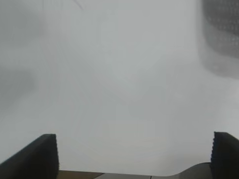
Which of the point at (2, 172) and the point at (219, 122) is the camera farther from? The point at (219, 122)
How far away from the viewer does the point at (92, 143) sit? 34.7 centimeters
What's the distance from my viewpoint to the point at (225, 3)? 33.4 centimeters
Tell me the distance between the camera and the point at (178, 69). 33.9 centimeters
does the point at (191, 16) sit further than 16 centimeters away from the lens
True or false? True
Tell me if the point at (195, 118) is beyond 20 centimeters from the camera. True or false? True
